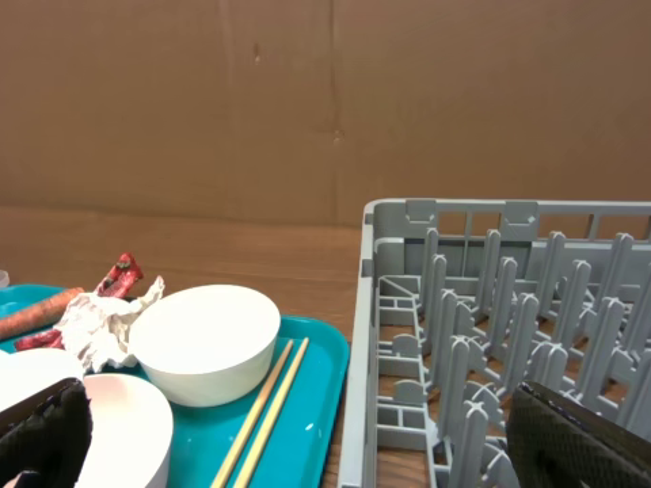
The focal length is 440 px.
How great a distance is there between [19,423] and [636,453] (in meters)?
0.096

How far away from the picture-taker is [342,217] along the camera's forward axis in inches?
25.01

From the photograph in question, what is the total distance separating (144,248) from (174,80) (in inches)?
9.41

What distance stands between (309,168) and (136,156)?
0.916 feet

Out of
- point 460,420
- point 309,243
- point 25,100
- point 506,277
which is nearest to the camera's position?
point 460,420

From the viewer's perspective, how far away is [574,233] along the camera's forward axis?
44.0 cm

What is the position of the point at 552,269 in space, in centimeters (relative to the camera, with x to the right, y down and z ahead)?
(20.8, 2.3, 41.7)

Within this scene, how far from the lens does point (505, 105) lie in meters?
0.532

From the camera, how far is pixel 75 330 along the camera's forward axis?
1.155ft

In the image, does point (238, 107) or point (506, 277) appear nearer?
point (506, 277)

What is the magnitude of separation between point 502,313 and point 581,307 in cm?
5.9

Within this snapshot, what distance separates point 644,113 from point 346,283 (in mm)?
382

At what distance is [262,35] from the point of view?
1.817 feet

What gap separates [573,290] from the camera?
0.358 meters

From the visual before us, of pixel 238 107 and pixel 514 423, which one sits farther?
pixel 238 107

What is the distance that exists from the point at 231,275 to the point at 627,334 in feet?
1.258

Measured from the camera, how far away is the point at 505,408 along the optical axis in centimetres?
32.1

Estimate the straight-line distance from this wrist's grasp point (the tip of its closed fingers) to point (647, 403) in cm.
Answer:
25.4

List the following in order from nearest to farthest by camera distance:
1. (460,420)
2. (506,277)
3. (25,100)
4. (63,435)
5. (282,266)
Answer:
(63,435), (460,420), (506,277), (282,266), (25,100)

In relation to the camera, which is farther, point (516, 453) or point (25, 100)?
point (25, 100)

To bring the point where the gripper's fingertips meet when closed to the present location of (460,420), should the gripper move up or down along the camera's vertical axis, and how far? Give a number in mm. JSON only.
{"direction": "down", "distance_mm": 74}

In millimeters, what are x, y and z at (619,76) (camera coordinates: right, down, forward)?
(320, -183, 498)

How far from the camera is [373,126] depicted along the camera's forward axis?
57.3 cm

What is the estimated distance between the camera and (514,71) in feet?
1.689

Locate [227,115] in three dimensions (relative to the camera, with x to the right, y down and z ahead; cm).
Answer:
(-13.8, -17.9, 60.8)

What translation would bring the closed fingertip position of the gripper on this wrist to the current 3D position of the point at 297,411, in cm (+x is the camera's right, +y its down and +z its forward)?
(-1.5, 9.0, 23.1)

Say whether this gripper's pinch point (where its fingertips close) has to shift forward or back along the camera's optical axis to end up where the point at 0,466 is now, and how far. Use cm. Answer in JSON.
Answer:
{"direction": "back", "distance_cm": 3.0}
